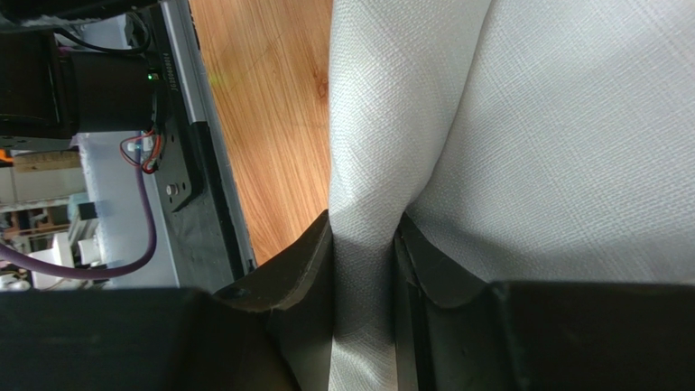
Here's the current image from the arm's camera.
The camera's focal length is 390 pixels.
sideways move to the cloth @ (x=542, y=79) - Right 1.9 in.
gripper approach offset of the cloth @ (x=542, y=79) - 0.2 in.
